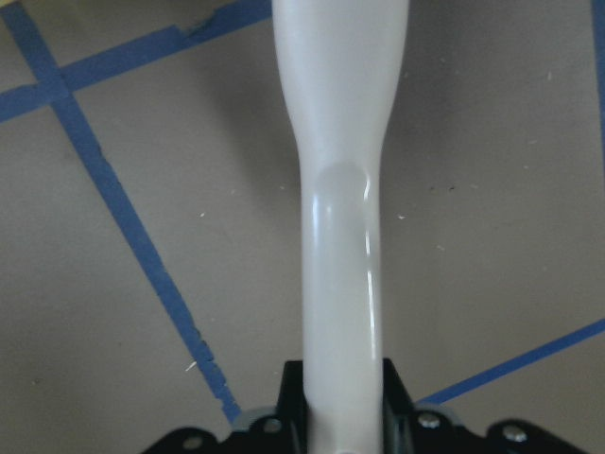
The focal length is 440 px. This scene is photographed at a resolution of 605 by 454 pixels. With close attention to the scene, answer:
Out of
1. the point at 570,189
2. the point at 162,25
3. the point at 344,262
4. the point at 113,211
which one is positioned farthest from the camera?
the point at 570,189

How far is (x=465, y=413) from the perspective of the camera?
281mm

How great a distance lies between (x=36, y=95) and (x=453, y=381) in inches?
10.42

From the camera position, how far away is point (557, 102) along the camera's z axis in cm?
21.8

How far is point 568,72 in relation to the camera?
0.214 metres

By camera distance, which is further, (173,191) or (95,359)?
(95,359)

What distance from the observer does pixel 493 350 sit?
0.877 ft

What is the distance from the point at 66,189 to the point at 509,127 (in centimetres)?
20.8

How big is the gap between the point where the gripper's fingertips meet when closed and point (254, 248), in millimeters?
80

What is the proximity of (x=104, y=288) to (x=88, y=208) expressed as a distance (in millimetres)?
40

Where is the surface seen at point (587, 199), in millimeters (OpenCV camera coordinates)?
(157, -16, 242)

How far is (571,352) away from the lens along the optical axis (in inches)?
11.07

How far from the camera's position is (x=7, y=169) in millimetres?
180

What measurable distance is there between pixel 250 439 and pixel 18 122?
154 mm

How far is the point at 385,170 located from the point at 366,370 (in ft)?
0.365

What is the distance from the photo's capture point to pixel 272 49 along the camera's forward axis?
18.4 cm

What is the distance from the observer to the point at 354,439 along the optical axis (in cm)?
12.8

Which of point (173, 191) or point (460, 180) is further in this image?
point (460, 180)

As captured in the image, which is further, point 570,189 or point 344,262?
point 570,189

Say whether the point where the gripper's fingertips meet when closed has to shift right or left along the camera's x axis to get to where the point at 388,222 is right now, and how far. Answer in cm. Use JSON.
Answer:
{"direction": "right", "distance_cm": 3.1}

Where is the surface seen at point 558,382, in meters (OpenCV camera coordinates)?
(0.168, 0.102, 0.288)

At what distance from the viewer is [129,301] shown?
0.691 feet

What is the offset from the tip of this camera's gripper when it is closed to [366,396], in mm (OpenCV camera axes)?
(6, -8, -32)

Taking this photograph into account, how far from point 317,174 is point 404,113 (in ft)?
0.316

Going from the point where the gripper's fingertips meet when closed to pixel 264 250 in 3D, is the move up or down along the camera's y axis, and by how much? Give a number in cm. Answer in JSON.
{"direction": "up", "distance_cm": 4.7}

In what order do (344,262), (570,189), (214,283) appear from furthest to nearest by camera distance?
(570,189), (214,283), (344,262)

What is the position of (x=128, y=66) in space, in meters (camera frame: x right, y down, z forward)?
(-0.071, -0.065, 0.176)
